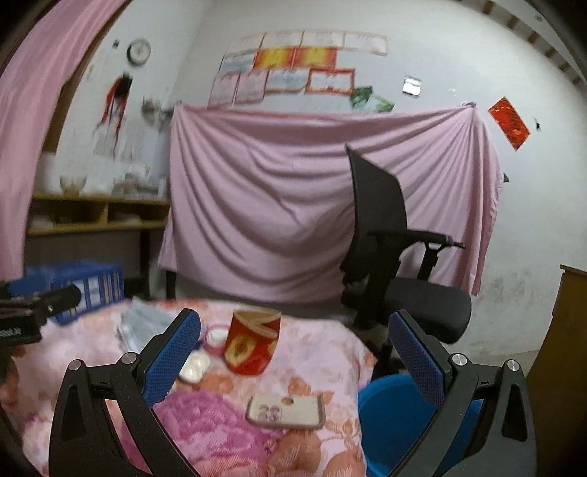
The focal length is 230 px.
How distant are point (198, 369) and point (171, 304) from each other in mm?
214

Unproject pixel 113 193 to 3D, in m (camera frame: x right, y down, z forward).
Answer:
(-1.079, -0.308, 1.031)

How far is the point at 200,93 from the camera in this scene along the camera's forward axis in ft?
4.030

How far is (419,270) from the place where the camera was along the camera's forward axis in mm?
987

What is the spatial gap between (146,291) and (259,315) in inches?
61.07

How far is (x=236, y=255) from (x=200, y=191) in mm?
413

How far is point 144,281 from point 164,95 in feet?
4.618

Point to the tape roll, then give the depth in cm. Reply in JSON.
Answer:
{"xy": [217, 336], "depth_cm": 29.8}

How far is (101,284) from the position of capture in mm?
298

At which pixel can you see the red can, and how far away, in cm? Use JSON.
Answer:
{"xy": [252, 341], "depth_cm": 26.5}

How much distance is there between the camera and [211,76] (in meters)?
1.202

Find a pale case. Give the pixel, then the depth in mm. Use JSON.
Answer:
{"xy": [286, 411], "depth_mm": 183}

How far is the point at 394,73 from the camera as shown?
37.44 inches

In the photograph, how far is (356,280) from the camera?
907 millimetres

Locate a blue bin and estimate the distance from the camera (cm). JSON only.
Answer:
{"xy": [396, 422], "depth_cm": 29.7}

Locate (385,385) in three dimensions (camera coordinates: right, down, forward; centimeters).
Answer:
(15.9, 23.6, 30.0)

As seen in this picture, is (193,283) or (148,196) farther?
(193,283)

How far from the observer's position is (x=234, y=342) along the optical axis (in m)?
0.264

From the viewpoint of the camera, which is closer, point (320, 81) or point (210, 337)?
point (210, 337)

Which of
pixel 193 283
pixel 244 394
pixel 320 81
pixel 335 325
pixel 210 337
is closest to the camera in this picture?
pixel 244 394

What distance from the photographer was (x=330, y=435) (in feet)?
0.501
